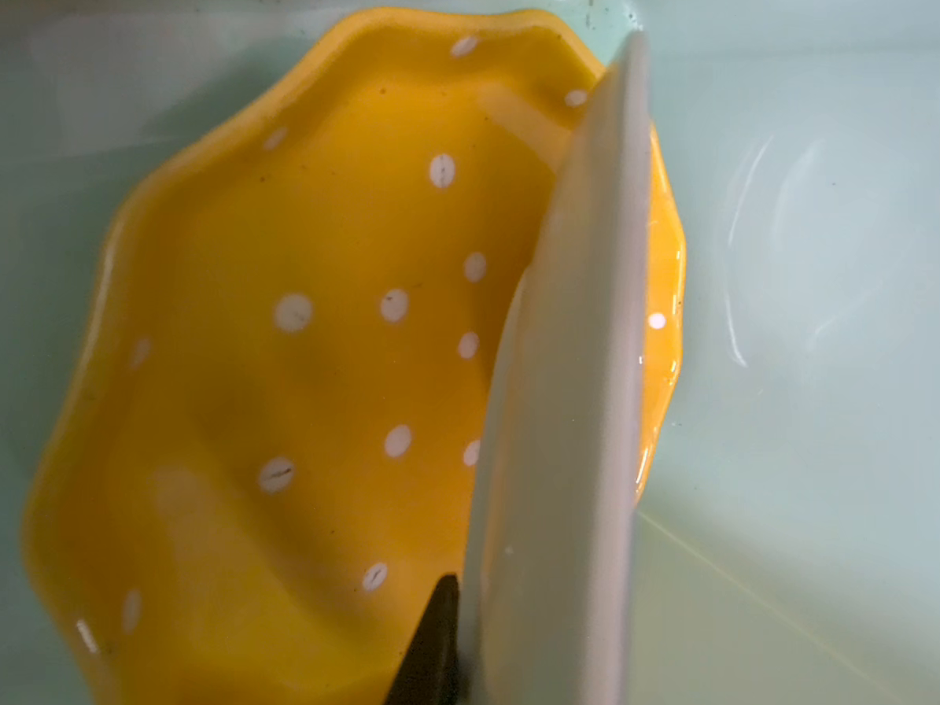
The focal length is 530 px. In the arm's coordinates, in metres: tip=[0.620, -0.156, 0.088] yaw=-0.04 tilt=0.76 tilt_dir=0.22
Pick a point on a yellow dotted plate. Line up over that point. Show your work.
Yellow dotted plate: pixel (246, 522)
Where the gripper would land: (349, 470)
Error right in the image ≈ -0.024 m
Error up in the image ≈ -0.001 m
Image right, in the arm's axes = (cos(yaw), sin(yaw)) = (cos(-0.04), sin(-0.04)) = (0.999, -0.040)
Image up, in the arm's axes = (-sin(yaw), cos(yaw)) = (0.040, 0.999)
Move = error right × image right + error up × image up = -0.024 × (0.999, -0.040) + (-0.001) × (0.040, 0.999) = (-0.024, 0.000) m
Goal = tip + move = (0.620, -0.156) + (-0.024, 0.000) = (0.596, -0.156) m
Length of the move = √((-0.024)² + 0.000²) = 0.024 m
Already lined up (within 0.02 m)? 0.024 ≥ 0.02, so no
